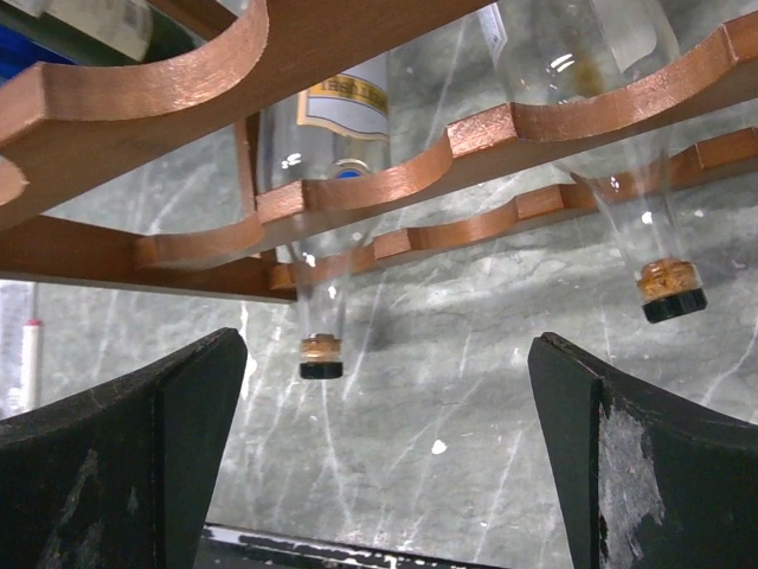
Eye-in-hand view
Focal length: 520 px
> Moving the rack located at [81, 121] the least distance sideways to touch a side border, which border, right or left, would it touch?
left
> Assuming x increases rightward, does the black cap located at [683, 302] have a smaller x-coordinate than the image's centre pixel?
no
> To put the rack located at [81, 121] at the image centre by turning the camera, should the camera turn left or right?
left
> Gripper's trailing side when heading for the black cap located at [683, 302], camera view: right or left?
left
